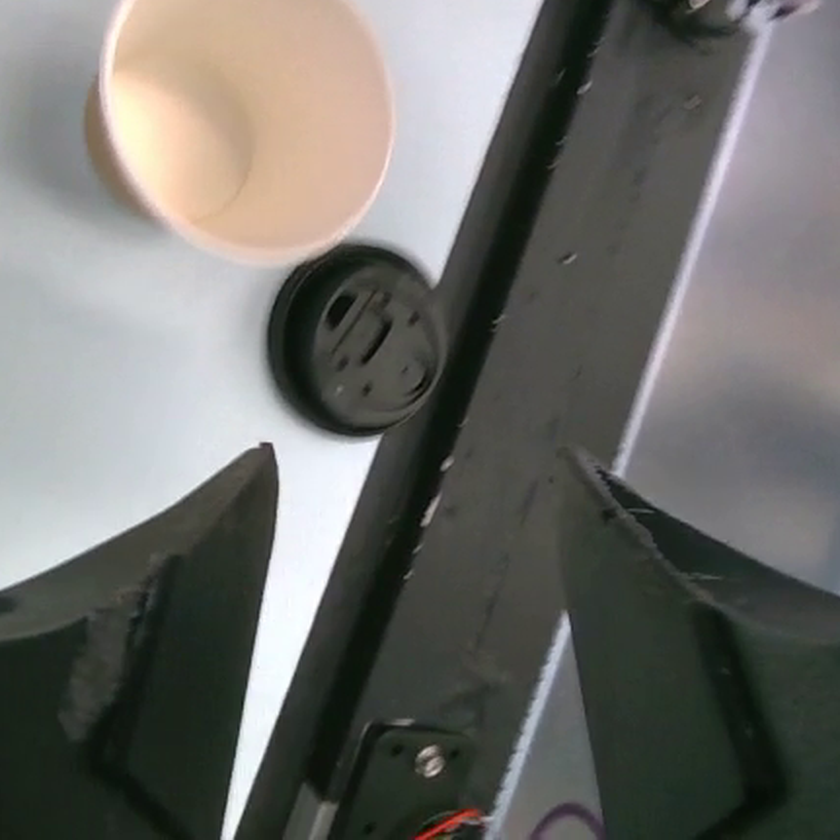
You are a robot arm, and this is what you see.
**Question:** Is 30 centimeters more than the distance from the fingertips to the paper cup at (240, 110)?
**Answer:** Yes.

**Question:** please estimate depth for the black lid at (357, 334)
Use cm.
**Answer:** 32.9 centimeters.

**Question:** Hey, is the hand aimed at the black lid at (357, 334) to within about 5.1 centimeters?
**Answer:** No.

